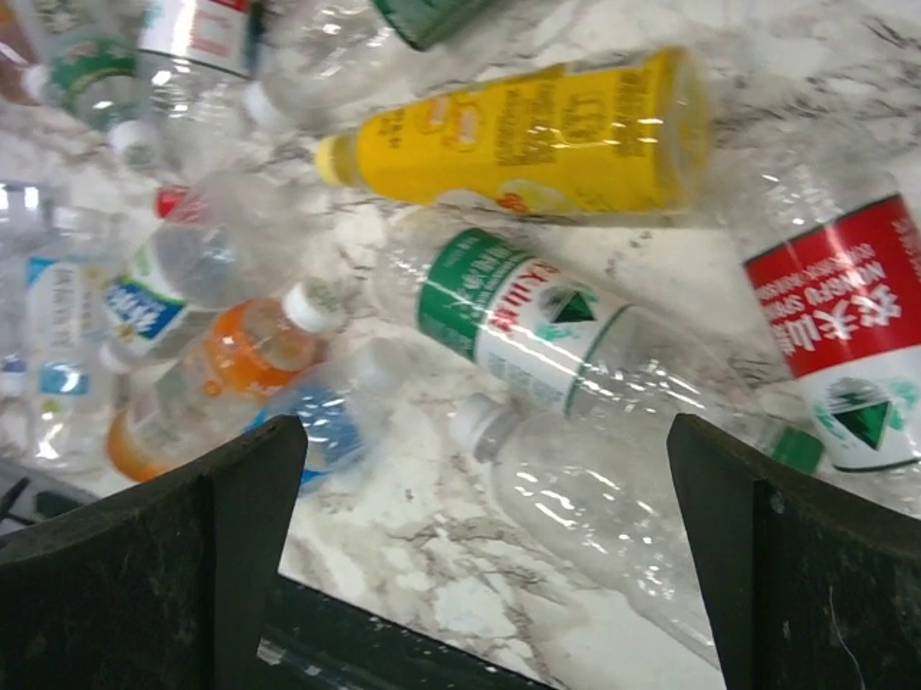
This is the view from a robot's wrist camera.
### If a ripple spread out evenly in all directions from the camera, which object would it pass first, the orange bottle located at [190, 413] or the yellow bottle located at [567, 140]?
the yellow bottle

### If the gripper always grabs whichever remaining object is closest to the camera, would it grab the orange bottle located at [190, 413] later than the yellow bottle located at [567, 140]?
yes

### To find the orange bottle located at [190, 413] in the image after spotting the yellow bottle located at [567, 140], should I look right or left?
left

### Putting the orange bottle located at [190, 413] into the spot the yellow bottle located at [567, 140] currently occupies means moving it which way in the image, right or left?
right

